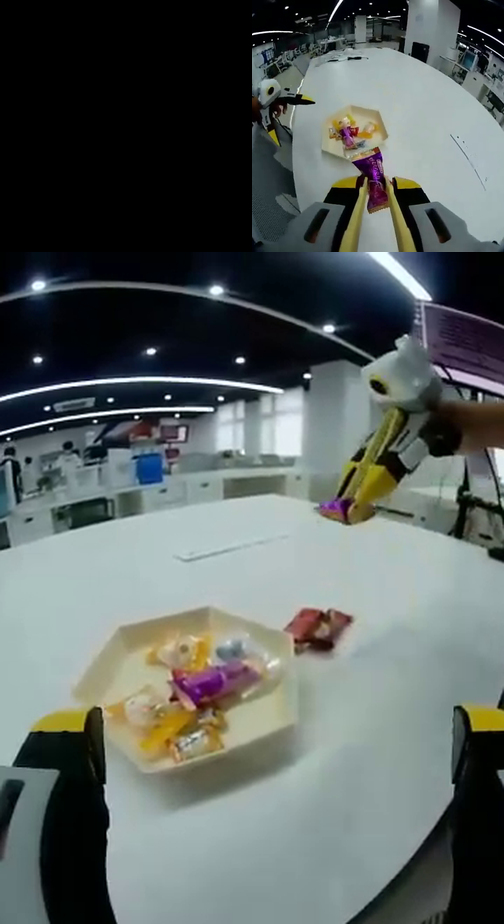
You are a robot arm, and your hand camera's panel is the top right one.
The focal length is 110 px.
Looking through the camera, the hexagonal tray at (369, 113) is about 40 cm away.
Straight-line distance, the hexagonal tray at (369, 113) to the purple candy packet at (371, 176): 29 cm.
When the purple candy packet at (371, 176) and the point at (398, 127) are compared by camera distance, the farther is the point at (398, 127).
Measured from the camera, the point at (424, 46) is 190 cm away.
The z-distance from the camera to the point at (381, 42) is 473 cm.
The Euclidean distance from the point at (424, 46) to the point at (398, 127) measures 259 cm.
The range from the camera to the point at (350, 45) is 438 cm.
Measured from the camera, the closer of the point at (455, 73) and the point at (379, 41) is the point at (455, 73).
